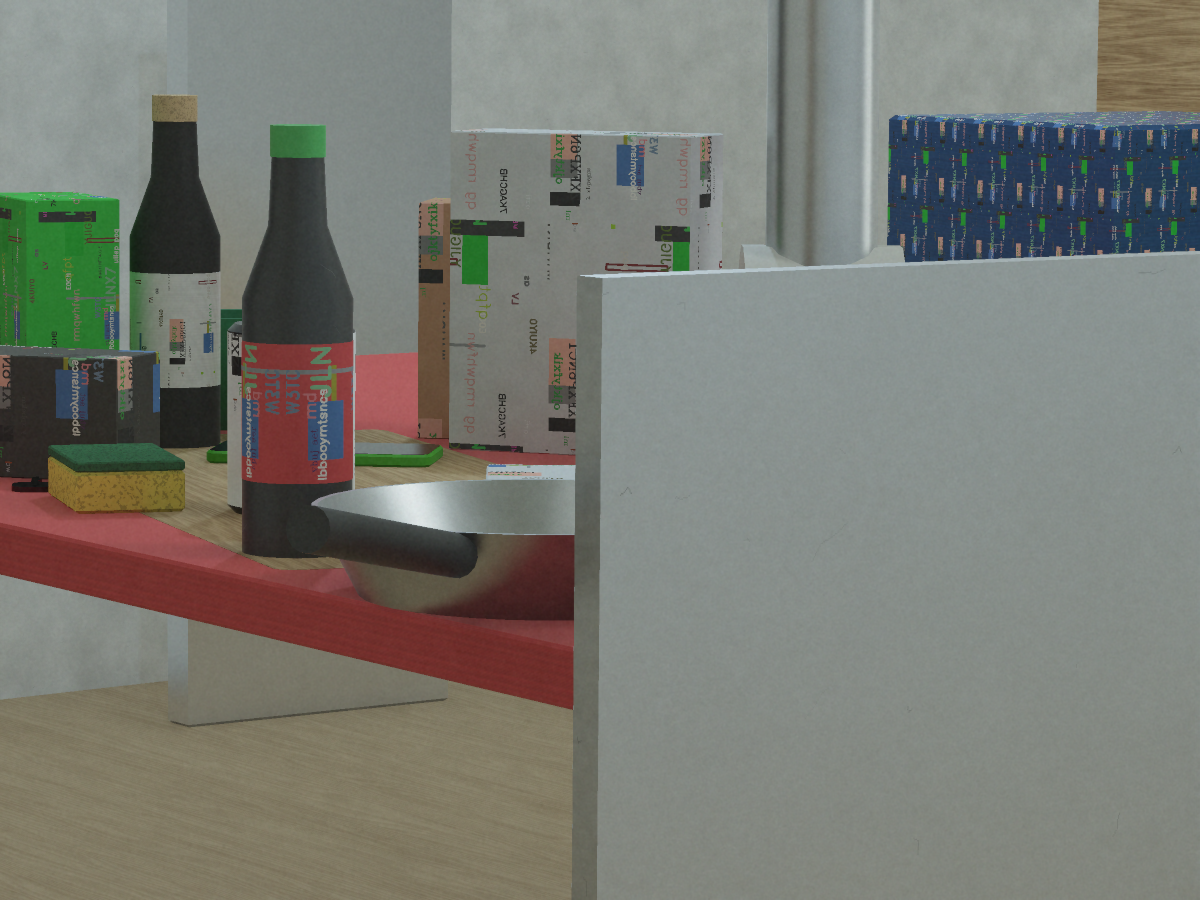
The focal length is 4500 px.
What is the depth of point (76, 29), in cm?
618.5
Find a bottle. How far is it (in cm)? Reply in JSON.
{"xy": [178, 280], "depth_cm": 294.9}
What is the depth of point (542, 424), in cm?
294.4
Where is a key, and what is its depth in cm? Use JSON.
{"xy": [30, 486], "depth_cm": 271.0}
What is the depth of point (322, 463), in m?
2.413
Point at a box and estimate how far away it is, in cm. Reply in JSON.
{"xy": [537, 250], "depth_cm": 293.4}
